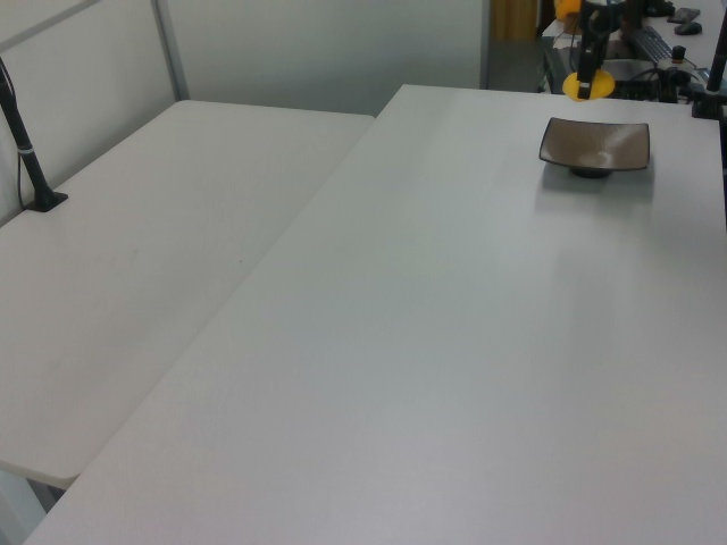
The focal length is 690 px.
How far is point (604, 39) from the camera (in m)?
1.26
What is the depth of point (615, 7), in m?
1.20
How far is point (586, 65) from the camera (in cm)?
123.3
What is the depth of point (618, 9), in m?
1.20
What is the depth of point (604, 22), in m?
1.20
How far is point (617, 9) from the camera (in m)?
1.19
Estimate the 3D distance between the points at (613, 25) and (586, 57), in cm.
6.9
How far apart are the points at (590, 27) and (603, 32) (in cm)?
2.5
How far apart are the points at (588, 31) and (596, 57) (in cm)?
5.5
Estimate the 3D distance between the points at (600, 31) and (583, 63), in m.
0.06
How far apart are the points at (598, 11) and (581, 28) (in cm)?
3.8
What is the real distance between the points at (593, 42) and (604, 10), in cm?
5.8
